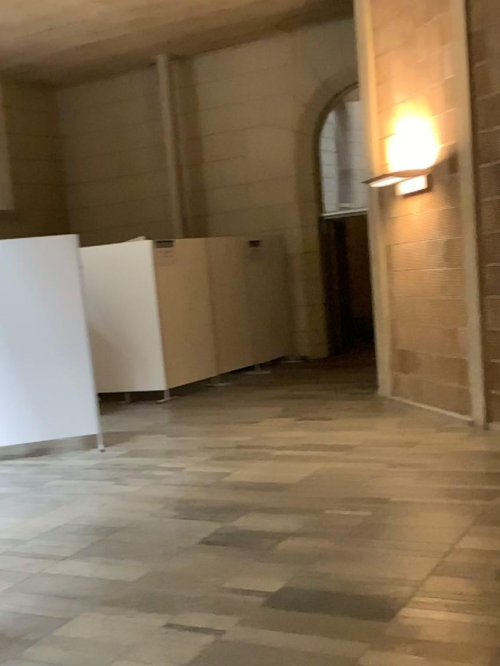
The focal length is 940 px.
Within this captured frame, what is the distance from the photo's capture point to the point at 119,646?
12.2 feet

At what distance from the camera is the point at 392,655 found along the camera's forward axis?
3495 millimetres

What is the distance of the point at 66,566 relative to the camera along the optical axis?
15.6ft

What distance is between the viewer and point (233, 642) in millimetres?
3717

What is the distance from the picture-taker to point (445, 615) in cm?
382

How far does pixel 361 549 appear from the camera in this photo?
476 cm
